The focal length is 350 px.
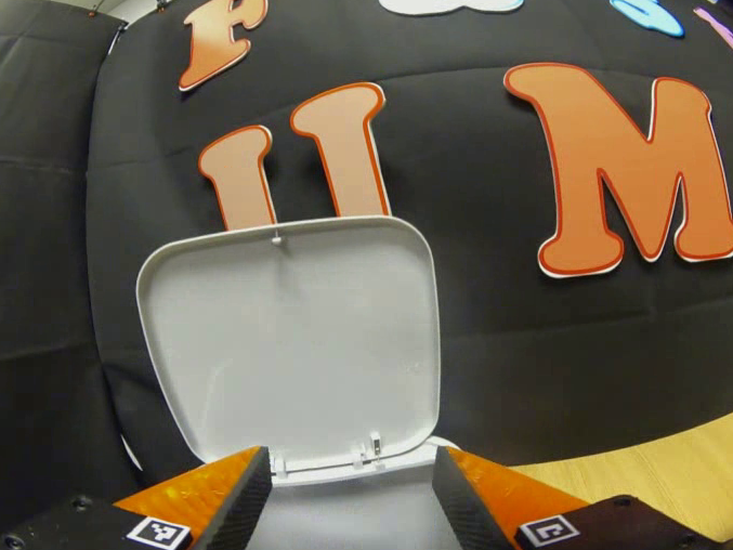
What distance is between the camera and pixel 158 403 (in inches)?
22.61

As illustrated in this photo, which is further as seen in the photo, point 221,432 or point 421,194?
point 421,194

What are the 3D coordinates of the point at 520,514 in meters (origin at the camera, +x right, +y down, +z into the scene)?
(0.050, 0.084, 0.075)

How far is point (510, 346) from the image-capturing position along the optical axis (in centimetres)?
46.1

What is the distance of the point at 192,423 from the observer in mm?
220

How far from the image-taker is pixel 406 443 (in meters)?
0.263

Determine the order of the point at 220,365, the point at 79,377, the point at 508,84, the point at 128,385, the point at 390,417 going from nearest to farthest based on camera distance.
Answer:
the point at 220,365 < the point at 390,417 < the point at 508,84 < the point at 79,377 < the point at 128,385

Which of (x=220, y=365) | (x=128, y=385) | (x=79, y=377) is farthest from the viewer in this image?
(x=128, y=385)

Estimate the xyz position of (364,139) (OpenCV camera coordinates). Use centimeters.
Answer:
(-0.1, -20.1, 42.1)

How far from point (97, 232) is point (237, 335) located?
23.87 inches

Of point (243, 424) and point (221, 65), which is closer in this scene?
point (243, 424)

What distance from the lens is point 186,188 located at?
1.887ft

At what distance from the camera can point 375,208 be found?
455 mm

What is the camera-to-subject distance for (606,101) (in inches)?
13.39

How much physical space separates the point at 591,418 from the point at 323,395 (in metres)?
0.478

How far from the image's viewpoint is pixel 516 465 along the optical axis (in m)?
0.497

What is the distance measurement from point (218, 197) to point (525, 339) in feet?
1.847

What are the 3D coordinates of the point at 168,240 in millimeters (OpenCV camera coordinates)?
(-371, -76, 573)

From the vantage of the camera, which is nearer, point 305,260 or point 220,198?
point 305,260

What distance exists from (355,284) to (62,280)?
2.162 feet

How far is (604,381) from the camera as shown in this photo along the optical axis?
1.382 ft

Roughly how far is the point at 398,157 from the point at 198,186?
0.372m

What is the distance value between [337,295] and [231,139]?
0.454 meters
